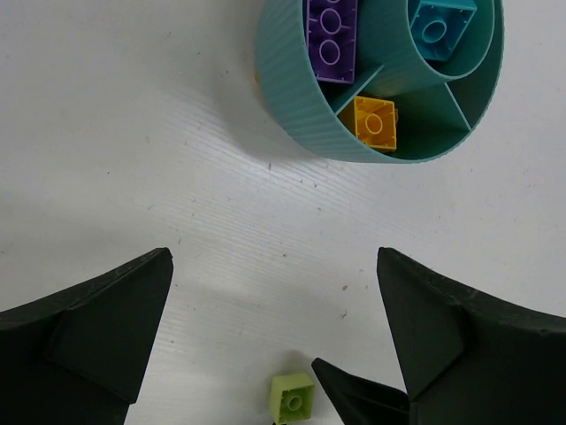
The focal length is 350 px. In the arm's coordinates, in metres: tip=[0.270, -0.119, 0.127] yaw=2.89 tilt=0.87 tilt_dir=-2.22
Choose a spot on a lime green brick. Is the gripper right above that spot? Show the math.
Lime green brick: pixel (292, 390)
Where the gripper would land: (210, 223)
Gap right in the picture ≈ 0.063 m
Gap up in the picture ≈ -0.144 m
Picture right, in the arm's axes = (cos(yaw), sin(yaw)) = (cos(2.89), sin(2.89)) = (-0.969, 0.249)
Picture up, in the arm's axes = (-sin(yaw), cos(yaw)) = (-0.249, -0.969)
Move = gap right × picture right + gap up × picture up = 0.063 × (-0.969, 0.249) + (-0.144) × (-0.249, -0.969) = (-0.025, 0.155) m
New position = tip + move = (0.270, -0.119) + (-0.025, 0.155) = (0.245, 0.036) m
Distance to move = √((-0.025)² + 0.155²) = 0.157 m
Lined up (within 0.02 m)? 0.157 ≥ 0.02, so no
